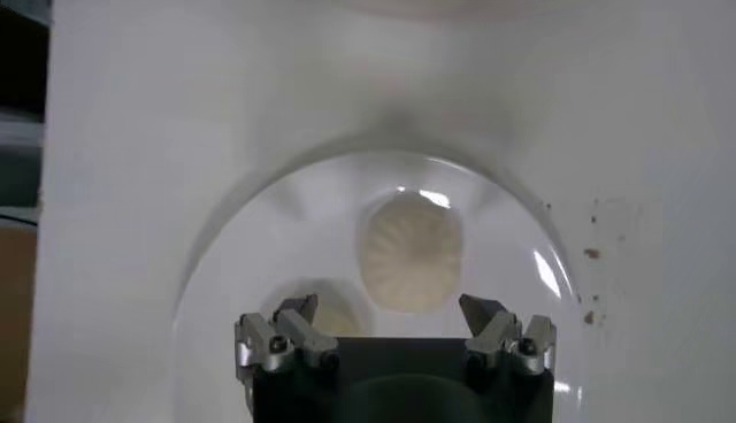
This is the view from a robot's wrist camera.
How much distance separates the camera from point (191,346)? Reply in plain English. Somewhere near 27.1 cm.
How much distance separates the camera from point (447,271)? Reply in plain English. Somewhere near 30.7 cm.
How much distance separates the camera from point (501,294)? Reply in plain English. Somewhere near 30.8 cm.
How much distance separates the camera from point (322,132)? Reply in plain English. Somewhere near 30.3 cm.
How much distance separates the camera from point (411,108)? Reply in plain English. Somewhere near 31.2 cm.
